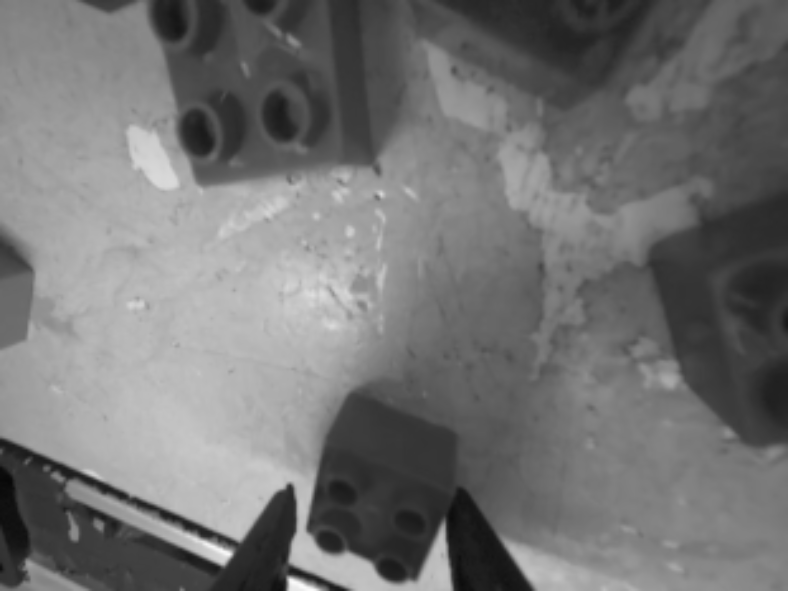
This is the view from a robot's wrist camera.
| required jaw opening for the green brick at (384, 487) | 3.1 centimetres |
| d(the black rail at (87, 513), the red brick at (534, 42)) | 22.1 centimetres |
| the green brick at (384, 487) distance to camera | 8.2 centimetres |
